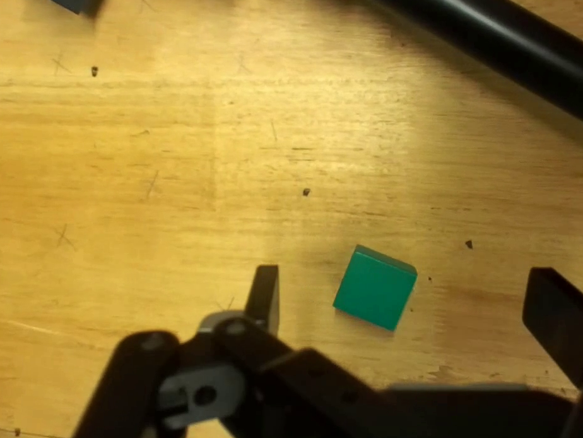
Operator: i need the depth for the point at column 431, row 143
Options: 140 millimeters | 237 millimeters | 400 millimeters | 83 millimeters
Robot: 237 millimeters
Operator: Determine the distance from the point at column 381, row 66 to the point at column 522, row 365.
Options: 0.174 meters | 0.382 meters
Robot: 0.174 meters
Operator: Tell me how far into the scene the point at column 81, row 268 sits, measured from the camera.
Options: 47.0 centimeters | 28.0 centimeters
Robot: 28.0 centimeters
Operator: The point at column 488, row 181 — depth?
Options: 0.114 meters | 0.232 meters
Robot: 0.232 meters
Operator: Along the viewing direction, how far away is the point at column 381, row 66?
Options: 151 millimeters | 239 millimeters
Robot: 239 millimeters
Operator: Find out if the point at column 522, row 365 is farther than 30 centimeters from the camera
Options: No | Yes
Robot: No
